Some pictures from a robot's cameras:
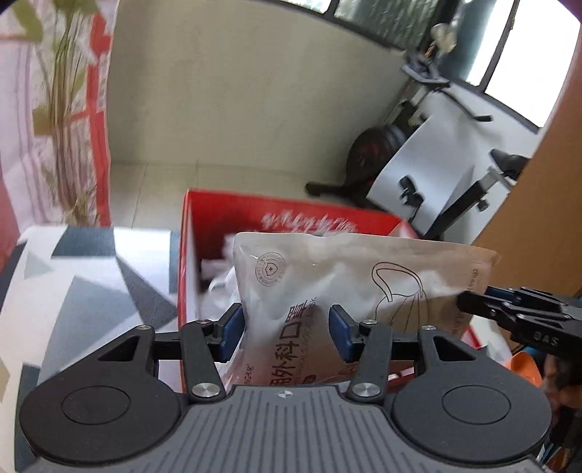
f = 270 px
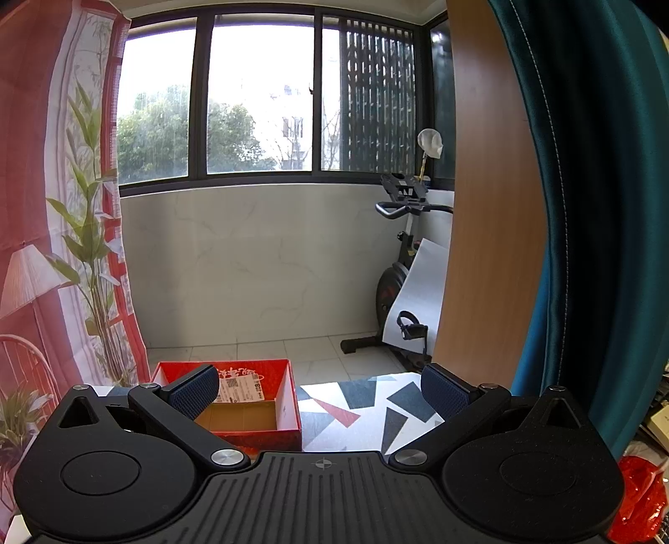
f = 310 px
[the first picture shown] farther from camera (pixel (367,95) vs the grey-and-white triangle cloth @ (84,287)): pixel (367,95)
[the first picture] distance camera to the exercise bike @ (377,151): 137.9 centimetres
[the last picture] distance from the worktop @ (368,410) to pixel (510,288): 42.7 centimetres
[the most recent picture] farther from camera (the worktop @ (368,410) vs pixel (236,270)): pixel (236,270)
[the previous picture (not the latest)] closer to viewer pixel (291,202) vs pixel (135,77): pixel (291,202)
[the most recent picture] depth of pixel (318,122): 176.6 centimetres
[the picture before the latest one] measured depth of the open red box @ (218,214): 30.9 centimetres
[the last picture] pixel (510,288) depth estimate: 52.1 centimetres
